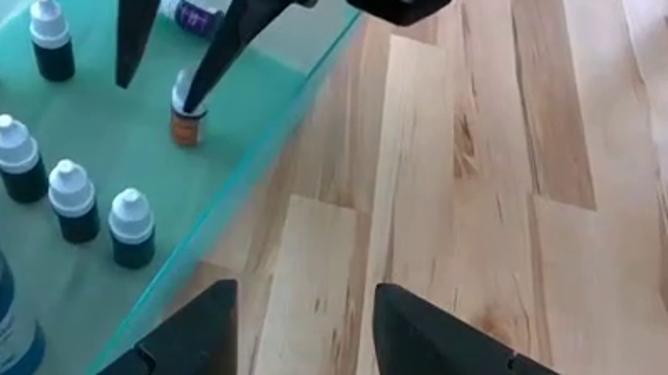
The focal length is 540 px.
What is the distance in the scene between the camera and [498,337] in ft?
0.88

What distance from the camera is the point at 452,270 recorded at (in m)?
0.28

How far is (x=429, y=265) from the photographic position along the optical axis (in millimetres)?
279

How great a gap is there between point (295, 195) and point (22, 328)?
0.14m

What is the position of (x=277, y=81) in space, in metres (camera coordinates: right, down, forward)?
(-0.034, -0.062, 0.319)

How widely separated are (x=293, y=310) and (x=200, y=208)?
6.7 centimetres

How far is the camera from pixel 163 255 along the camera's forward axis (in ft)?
0.79

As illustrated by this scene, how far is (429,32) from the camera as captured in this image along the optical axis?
1.256 ft

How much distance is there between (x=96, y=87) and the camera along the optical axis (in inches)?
11.02

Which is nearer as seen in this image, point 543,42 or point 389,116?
point 389,116

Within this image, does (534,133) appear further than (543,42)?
No

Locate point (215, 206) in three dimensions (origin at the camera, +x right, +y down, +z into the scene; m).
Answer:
(-0.058, 0.009, 0.257)

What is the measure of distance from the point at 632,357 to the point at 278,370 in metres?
0.18

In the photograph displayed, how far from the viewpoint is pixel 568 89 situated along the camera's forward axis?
15.32 inches

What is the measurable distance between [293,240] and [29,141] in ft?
0.41

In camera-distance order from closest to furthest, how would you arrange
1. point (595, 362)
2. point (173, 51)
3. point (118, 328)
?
point (118, 328)
point (595, 362)
point (173, 51)

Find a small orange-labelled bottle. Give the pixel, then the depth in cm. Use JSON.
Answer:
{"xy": [184, 133], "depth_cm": 26.5}

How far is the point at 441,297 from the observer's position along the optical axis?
0.888ft
